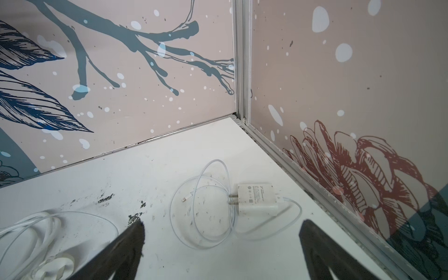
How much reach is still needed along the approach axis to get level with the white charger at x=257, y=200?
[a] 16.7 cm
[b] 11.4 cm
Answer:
b
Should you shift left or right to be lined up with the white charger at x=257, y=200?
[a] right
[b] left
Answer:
a
